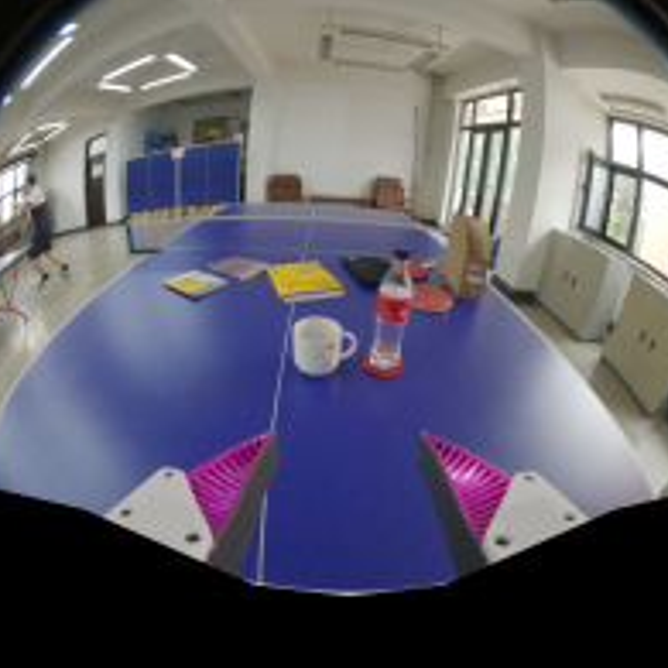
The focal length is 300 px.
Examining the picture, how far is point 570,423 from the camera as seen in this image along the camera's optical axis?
45.7 cm

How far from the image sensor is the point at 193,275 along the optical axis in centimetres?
95.9

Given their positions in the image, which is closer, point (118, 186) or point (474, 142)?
point (474, 142)

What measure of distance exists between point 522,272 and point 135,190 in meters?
7.67

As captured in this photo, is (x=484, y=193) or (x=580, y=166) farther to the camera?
(x=484, y=193)

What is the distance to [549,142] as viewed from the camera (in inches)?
77.26

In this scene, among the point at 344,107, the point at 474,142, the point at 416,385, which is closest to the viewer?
the point at 416,385

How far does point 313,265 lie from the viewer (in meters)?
1.07

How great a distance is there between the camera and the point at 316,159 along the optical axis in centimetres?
550.8

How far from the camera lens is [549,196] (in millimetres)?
2306

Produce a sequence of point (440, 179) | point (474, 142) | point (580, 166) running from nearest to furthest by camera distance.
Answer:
point (580, 166) < point (474, 142) < point (440, 179)

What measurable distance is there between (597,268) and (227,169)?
21.062ft

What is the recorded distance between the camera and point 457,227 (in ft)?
3.23

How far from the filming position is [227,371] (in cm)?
57.3

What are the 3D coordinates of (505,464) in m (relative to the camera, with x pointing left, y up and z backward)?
(-0.276, -0.216, -0.397)

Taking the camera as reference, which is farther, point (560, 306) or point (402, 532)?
point (560, 306)

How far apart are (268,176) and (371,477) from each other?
21.162ft

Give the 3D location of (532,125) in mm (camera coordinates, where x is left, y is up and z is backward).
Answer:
(-2108, 2246, -2040)

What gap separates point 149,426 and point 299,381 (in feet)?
0.98

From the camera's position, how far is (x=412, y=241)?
1.59m

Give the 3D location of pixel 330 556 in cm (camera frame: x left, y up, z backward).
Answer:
(0.8, -26.9, -28.6)

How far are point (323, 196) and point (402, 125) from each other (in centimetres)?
240.3

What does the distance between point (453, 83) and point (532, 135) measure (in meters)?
3.44
